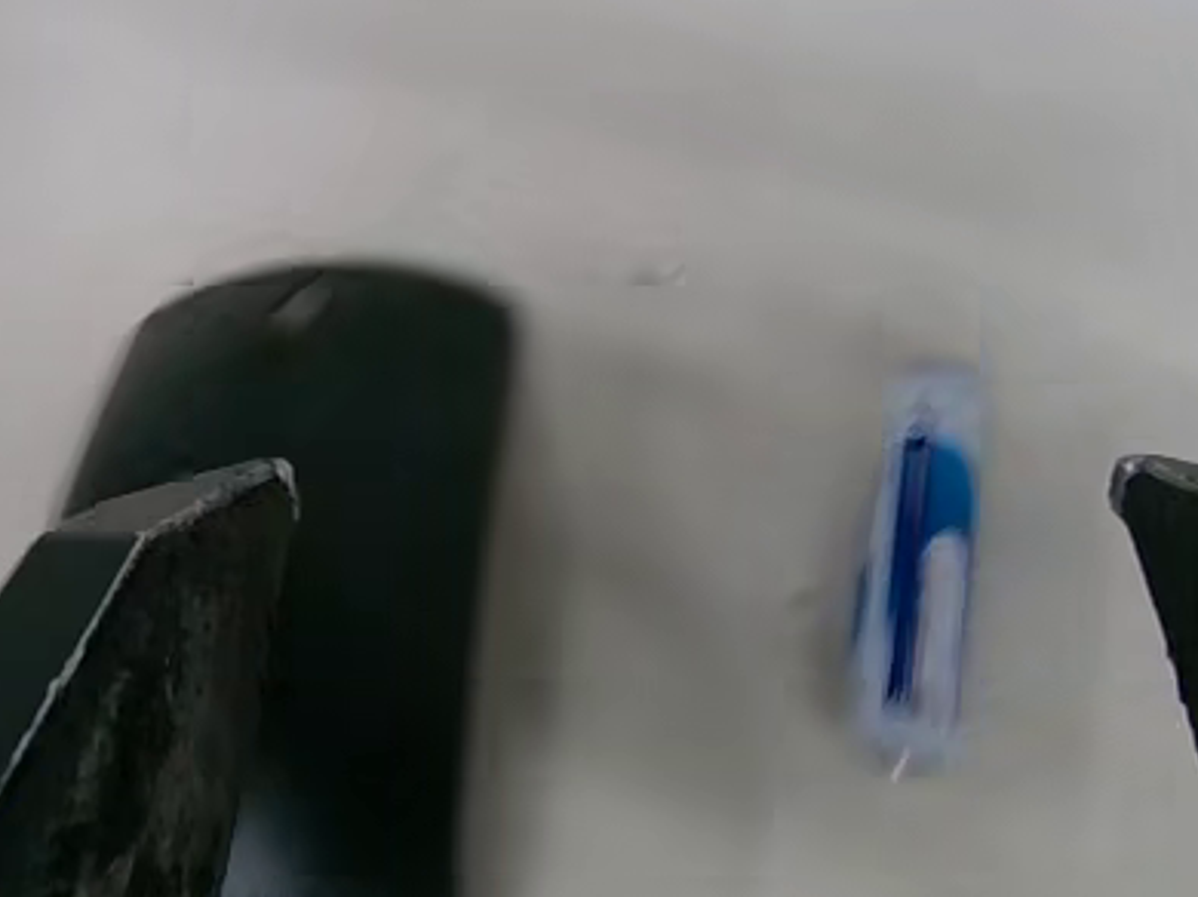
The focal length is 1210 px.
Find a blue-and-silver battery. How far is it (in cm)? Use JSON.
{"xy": [910, 615], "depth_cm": 14.5}
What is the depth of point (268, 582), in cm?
9.8
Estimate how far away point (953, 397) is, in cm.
16.4
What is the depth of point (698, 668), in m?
0.153
